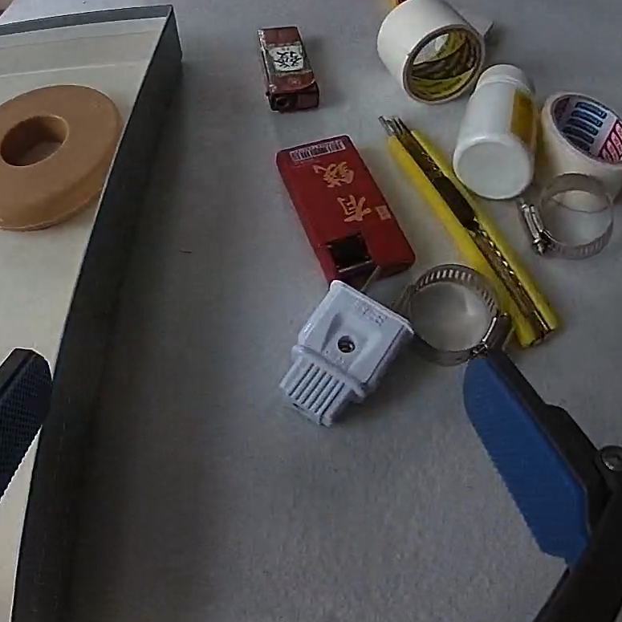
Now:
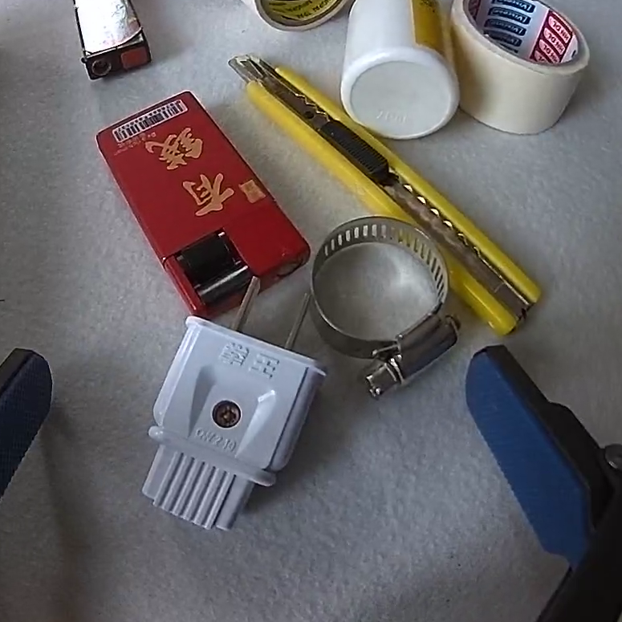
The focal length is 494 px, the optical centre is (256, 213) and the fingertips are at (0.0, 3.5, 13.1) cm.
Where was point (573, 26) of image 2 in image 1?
out of view
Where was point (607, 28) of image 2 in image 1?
out of view
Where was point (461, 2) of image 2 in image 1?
[551, 104]
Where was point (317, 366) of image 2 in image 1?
[409, 326]
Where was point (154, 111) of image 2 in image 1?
[321, 144]
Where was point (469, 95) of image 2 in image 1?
[542, 174]
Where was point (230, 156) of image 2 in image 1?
[371, 186]
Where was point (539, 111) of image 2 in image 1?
[593, 194]
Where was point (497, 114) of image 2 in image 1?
[560, 191]
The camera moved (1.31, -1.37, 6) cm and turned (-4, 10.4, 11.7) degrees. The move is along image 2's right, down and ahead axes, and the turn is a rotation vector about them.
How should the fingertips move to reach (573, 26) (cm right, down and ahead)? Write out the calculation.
In image 1: out of view, so can't triangulate
Estimated depth ≈ 14.2 cm
Right of the camera ≈ 11.4 cm
Down from the camera ≈ -6.7 cm
From the fingertips = (right, down, depth) − fingertips = (11.4, -6.7, 14.2) − (0.0, 3.5, 13.1) = (11.4, -10.2, 1.1) cm
Between the fingers? no
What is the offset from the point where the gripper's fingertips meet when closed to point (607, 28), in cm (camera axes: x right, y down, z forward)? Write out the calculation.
In image 1: out of view, so can't triangulate
Estimated depth ≈ 19.2 cm
Right of the camera ≈ 17.9 cm
Down from the camera ≈ -9.4 cm
From the fingertips = (right, down, depth) − fingertips = (17.9, -9.4, 19.2) − (0.0, 3.5, 13.1) = (17.9, -12.9, 6.1) cm
Between the fingers? no
